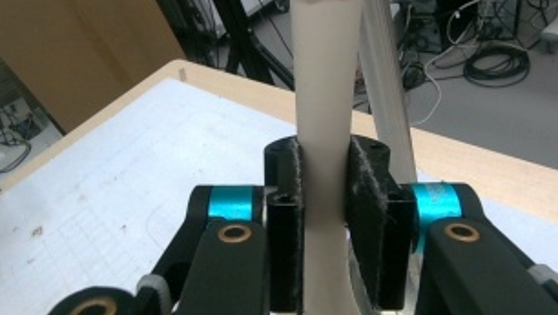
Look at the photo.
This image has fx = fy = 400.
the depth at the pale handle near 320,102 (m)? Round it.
0.09
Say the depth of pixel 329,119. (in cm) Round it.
9
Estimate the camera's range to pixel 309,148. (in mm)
98
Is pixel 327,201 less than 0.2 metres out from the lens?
yes
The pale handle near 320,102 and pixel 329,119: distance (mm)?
5
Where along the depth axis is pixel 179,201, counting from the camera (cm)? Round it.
51
